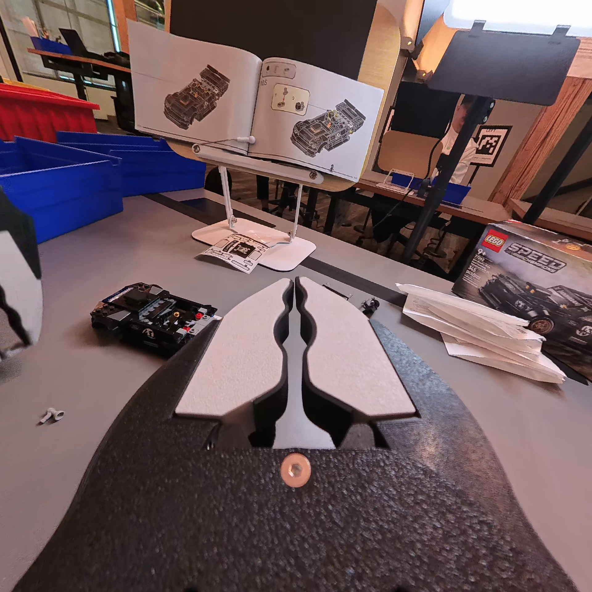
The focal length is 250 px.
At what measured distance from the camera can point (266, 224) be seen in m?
0.622

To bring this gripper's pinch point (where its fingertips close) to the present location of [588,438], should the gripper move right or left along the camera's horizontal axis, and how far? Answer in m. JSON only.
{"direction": "right", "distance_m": 0.314}

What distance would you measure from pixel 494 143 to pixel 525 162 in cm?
40.2

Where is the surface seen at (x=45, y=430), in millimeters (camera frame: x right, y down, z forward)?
(-188, 101, 186)

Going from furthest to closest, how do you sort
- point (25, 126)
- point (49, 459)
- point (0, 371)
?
point (25, 126)
point (0, 371)
point (49, 459)

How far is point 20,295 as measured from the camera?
0.196 meters

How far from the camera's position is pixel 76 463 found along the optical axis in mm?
173

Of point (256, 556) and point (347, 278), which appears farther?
point (347, 278)

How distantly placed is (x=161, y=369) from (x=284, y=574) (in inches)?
2.30

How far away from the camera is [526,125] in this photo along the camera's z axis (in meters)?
2.728

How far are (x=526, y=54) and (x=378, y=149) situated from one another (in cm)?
136.1

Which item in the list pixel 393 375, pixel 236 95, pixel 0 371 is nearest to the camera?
pixel 393 375

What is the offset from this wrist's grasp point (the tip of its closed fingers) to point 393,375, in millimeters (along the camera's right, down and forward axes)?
(29, 32, -71)

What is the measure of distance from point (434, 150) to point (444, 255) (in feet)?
5.254

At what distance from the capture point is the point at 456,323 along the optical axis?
367 millimetres

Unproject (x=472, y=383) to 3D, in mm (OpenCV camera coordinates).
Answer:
(215, 106, 302)

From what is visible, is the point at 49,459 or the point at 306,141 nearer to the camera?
the point at 49,459

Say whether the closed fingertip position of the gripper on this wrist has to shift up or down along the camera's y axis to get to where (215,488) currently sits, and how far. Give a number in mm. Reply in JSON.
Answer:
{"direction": "down", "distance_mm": 45}

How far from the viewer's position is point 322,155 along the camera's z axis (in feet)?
1.215

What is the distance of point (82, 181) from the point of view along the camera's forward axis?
0.417 metres

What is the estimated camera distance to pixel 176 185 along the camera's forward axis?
709mm

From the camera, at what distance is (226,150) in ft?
1.274

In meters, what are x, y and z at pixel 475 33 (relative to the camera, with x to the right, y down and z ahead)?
(0.266, -0.388, 0.367)

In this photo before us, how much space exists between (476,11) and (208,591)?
60.8 centimetres

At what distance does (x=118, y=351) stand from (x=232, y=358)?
23.8 centimetres

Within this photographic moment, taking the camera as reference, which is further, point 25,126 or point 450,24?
point 25,126

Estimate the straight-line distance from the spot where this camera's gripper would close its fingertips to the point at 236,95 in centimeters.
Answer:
36.5
